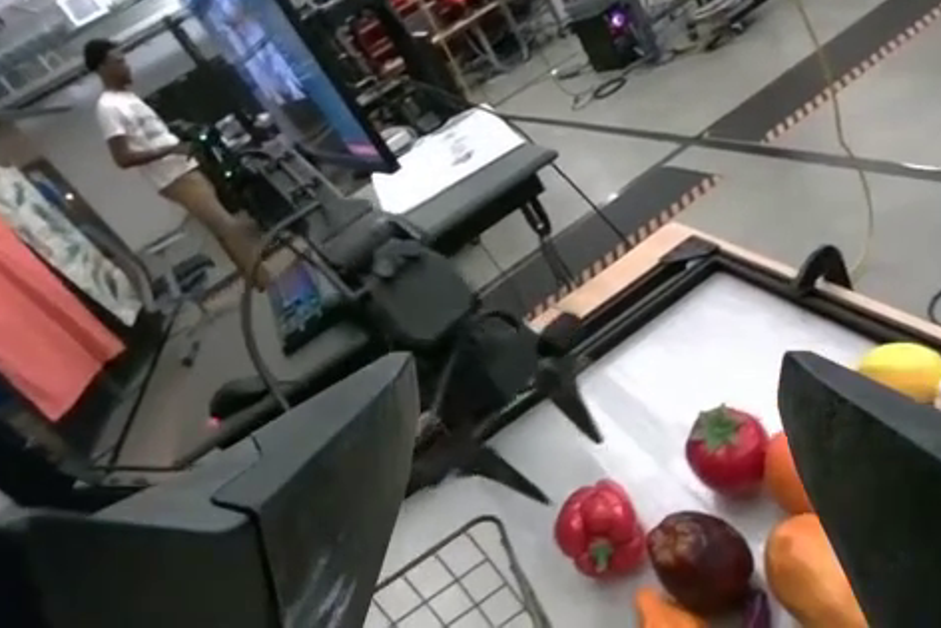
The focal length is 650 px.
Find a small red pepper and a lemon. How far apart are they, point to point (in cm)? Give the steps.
Small red pepper: at (597, 525), depth ≈ 52.9 cm
Lemon: at (906, 367), depth ≈ 52.4 cm
Offset across the image ≈ 28.4 cm
Depth offset = 52.9 − 52.4 = 0.5 cm
Distance = √(offset across the image² + depth offset²) = √(28.4² + 0.5²) = 28.4 cm
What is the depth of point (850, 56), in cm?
375.1
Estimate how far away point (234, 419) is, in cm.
102.8
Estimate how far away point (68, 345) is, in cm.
394.0
